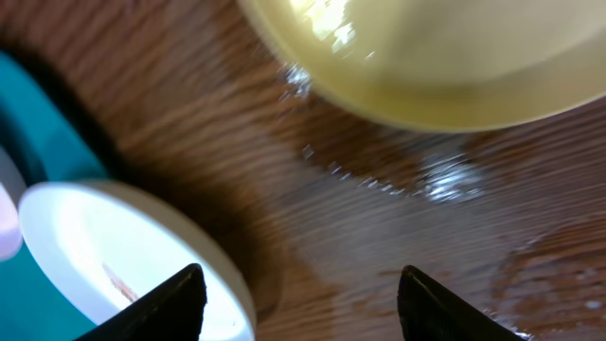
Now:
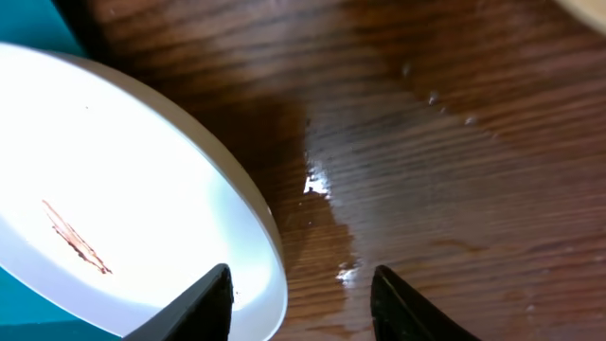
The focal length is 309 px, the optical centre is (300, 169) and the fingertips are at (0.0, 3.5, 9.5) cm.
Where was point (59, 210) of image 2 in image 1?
[112, 269]
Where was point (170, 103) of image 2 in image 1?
[163, 204]
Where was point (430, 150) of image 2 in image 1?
[347, 204]
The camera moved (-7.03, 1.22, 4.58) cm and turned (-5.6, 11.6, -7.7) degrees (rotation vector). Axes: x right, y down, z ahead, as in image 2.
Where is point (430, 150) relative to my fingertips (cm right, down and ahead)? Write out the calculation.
Match in image 1: (347, 204)
Lens distortion: small
Corrected for the turn = (347, 204) rotated by (5.6, -11.6, 7.7) degrees = (281, 175)
Disparity in x = 281 - 430 = -149 px
Pixels from centre = 281 - 300 = -19 px
Depth = (focal length * move right - pixels from centre * move ahead) / disparity = (309 * (-7.03) - (-19) * 4.58) / (-149) = (-2172.27 - (-87.02)) / (-149) = -2085.25 / (-149) = 14.0 cm
Right of the camera = (x - centre x) * depth / focal length = (430 - 300) * 14.0 / 309 = 5.9 cm
Down from the camera = (y - centre y) * depth / focal length = (150 - 169) * 14.0 / 309 = -0.9 cm
Offset = (right, down, depth) - fingertips = (5.9, -0.9, 14.0) - (0.0, 3.5, 9.5) = (5.9, -4.4, 4.5) cm
Between the fingers? no
